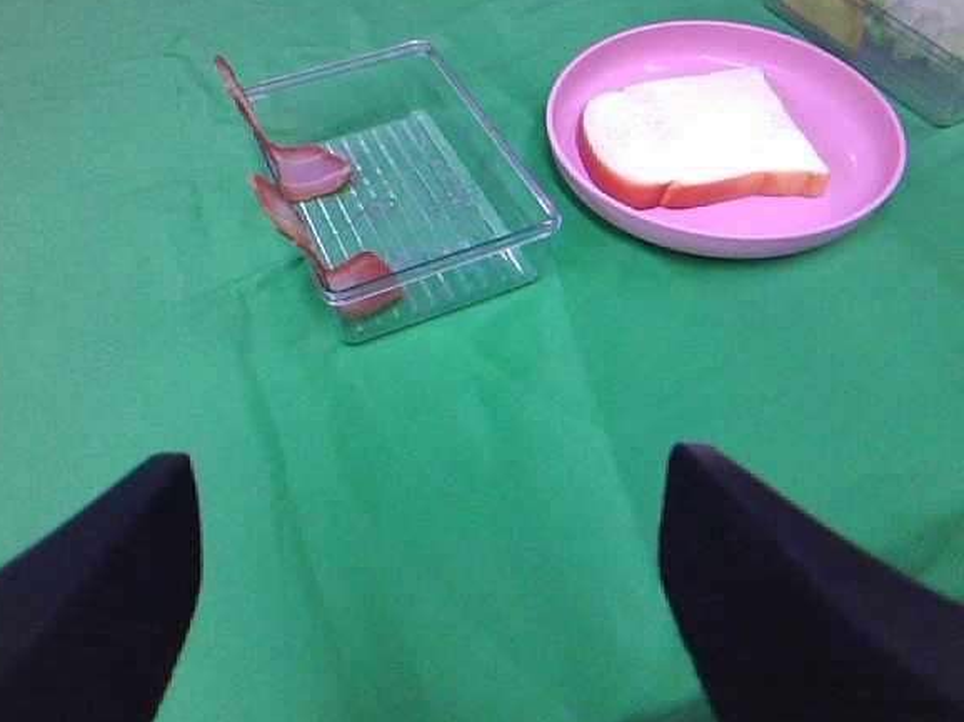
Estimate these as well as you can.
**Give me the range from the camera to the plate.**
Around 53.3 centimeters.

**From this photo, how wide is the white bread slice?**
13.2 centimeters, roughly.

